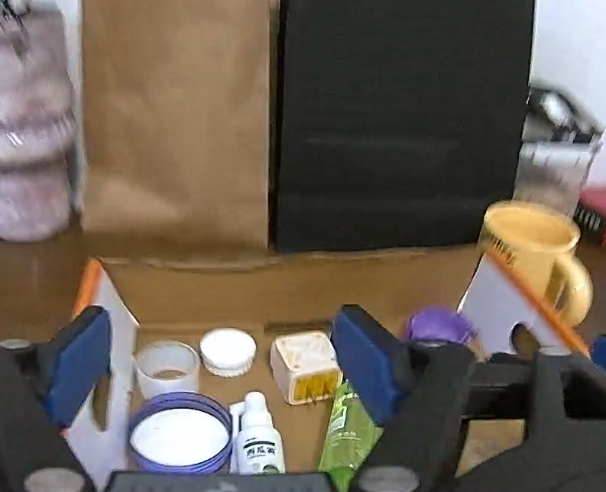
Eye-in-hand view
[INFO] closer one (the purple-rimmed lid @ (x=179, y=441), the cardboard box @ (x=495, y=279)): The purple-rimmed lid
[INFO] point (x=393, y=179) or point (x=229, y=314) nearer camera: Point (x=229, y=314)
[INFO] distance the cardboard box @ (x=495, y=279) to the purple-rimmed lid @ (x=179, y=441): 28 cm
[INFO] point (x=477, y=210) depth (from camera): 59 cm
